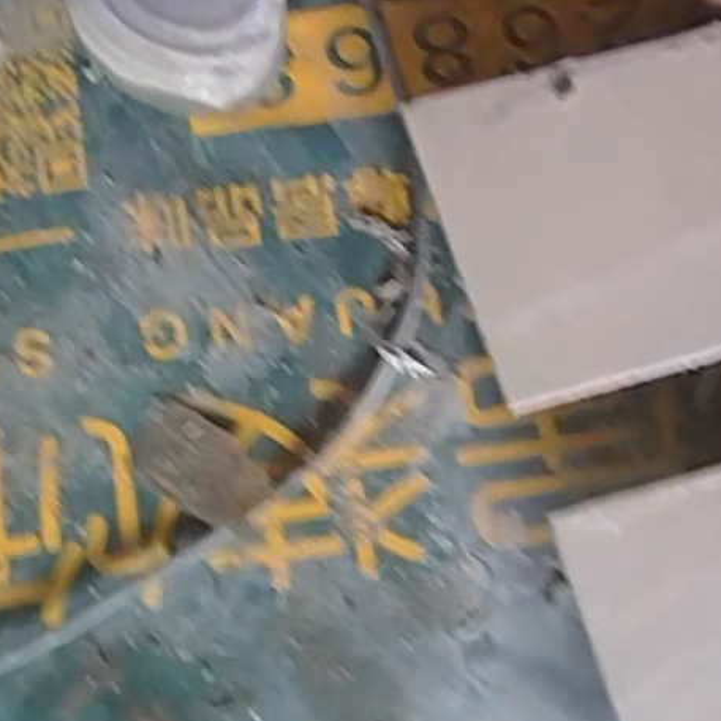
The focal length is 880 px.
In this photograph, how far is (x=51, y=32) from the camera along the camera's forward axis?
469 millimetres

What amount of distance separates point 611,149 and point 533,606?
0.21 m

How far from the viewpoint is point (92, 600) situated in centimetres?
38.4

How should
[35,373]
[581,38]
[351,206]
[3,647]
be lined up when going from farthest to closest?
[581,38] → [351,206] → [35,373] → [3,647]

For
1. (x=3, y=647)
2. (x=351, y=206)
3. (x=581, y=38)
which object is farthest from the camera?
(x=581, y=38)

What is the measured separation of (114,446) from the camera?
0.41 m

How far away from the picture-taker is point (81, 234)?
1.419 feet

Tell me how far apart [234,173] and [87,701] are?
0.27 meters

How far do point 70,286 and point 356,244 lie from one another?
0.481 ft

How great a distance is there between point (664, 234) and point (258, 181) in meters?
0.20

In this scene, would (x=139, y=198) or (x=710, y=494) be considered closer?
(x=710, y=494)

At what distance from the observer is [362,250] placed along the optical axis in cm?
45.9

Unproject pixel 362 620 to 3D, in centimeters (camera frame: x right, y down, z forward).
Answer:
(0.0, 12.0, 40.0)

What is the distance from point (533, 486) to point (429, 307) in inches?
3.98

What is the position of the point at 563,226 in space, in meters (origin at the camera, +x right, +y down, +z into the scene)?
(0.088, -0.058, 0.411)

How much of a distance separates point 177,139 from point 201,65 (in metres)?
0.04

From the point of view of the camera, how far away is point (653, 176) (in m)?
0.43

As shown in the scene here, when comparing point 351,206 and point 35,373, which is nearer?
point 35,373

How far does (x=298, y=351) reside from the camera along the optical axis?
0.44 metres

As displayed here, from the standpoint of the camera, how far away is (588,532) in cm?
37.0

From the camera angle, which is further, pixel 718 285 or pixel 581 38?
pixel 581 38

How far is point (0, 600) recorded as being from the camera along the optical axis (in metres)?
0.38

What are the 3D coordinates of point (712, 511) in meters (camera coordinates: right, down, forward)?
(0.142, 0.063, 0.380)
